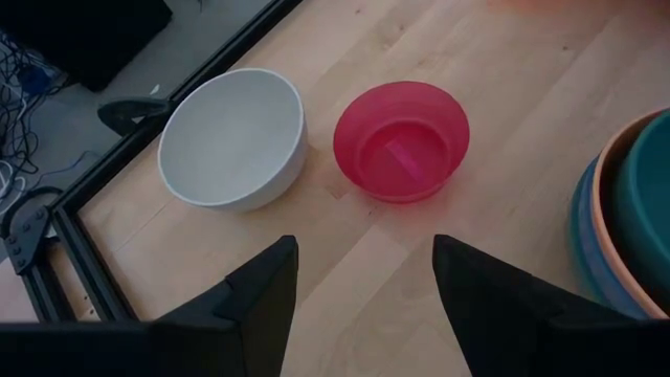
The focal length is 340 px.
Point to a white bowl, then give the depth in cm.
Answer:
(235,136), 38.5 cm

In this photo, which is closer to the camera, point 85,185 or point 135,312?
point 135,312

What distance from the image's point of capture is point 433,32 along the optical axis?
39.2 cm

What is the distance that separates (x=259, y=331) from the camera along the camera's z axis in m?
0.068

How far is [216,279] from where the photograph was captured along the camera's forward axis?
13.27 inches

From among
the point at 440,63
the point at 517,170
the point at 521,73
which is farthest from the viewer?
the point at 440,63

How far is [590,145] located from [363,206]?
8.19 inches

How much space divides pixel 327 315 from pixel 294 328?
0.031m

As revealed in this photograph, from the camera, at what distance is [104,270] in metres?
0.363

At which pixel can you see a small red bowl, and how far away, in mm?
(403, 140), 343 mm

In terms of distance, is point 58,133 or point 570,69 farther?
point 58,133

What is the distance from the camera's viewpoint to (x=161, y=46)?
1.799m

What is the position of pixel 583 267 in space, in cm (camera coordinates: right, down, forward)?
(15.1, 4.7, 20.6)

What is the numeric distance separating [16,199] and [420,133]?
205.9 centimetres

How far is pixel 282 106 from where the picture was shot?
1.142ft

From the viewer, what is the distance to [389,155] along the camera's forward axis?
1.117ft

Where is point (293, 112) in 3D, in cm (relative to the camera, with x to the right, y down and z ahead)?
(-4.3, -7.8, 33.4)

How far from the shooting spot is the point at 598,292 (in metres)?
0.196

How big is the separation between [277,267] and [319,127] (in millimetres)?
312
